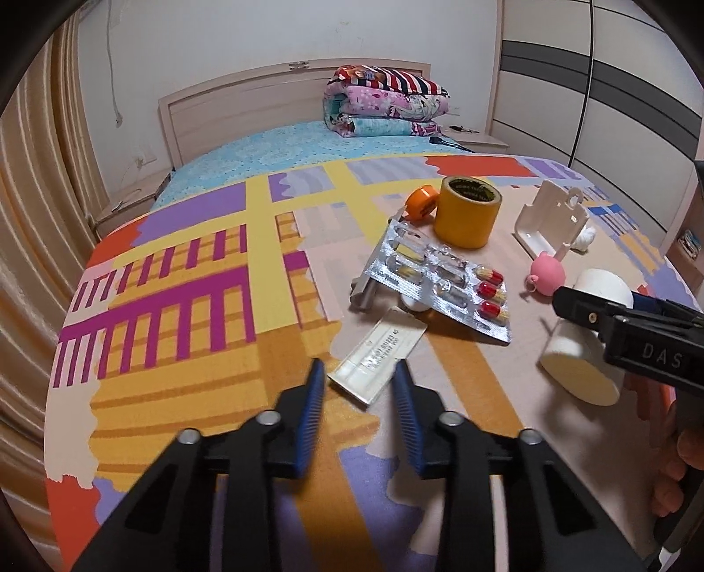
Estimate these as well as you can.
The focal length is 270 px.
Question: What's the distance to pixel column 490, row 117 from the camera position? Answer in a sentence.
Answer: It's 1.693 m away.

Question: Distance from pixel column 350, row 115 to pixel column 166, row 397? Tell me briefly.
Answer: ~1.505 m

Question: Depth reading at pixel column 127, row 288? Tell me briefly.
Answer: 0.165 m.

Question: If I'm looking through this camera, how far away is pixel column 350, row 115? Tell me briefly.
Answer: Somewhere near 1.195 m.

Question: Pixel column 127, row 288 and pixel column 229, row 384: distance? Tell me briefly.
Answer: Looks like 0.145 m.

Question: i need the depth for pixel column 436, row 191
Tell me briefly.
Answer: Approximately 0.192 m.

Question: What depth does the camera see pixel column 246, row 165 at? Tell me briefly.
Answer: Somewhere near 1.024 m.

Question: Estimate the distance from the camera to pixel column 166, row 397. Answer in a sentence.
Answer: That's 0.115 m.

